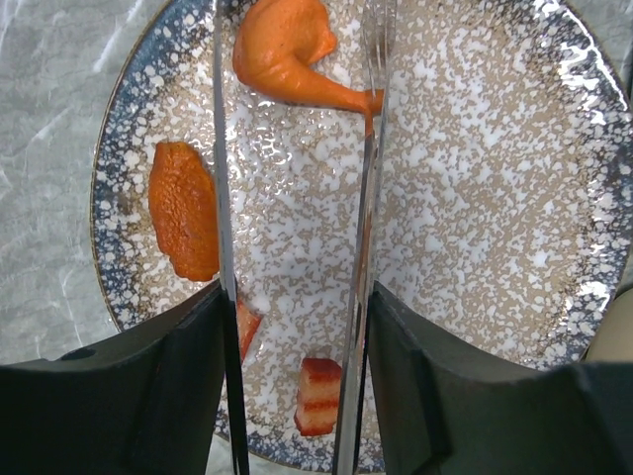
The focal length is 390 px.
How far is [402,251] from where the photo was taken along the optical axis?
0.207 meters

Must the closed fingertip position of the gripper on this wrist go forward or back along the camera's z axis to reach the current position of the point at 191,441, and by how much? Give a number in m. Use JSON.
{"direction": "back", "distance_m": 0.051}

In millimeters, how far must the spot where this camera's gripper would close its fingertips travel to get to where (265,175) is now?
70

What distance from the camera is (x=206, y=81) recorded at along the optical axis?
184 millimetres

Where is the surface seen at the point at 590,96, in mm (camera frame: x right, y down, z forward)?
(142, -74, 197)

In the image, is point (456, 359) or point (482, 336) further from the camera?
point (482, 336)

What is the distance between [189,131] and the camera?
0.615ft

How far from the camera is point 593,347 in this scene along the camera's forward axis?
226mm

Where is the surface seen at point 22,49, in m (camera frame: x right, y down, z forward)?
(-0.141, -0.091, 0.184)

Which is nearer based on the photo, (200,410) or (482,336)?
(200,410)

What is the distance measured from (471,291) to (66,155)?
0.224m

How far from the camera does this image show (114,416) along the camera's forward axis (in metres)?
0.061

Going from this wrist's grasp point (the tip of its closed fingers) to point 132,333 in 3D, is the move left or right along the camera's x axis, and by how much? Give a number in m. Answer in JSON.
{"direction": "left", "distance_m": 0.036}

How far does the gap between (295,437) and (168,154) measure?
6.25 inches

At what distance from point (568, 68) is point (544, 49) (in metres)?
0.016

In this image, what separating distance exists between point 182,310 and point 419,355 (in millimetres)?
64

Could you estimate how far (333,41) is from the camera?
0.589ft

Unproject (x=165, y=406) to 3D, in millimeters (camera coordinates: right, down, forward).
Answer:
(-31, 35, 81)

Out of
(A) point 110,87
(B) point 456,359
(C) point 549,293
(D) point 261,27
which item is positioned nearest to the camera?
(B) point 456,359

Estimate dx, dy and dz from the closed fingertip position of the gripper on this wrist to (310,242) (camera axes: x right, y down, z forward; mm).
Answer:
(3, -16, 52)

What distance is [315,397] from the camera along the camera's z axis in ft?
0.633

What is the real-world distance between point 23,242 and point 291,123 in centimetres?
15.0

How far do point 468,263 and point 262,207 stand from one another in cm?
11.5

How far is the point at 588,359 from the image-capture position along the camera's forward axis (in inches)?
8.96

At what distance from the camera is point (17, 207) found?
0.194 m

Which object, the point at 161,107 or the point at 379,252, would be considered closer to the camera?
the point at 161,107

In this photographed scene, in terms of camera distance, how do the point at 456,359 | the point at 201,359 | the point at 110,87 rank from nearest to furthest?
the point at 456,359 → the point at 201,359 → the point at 110,87
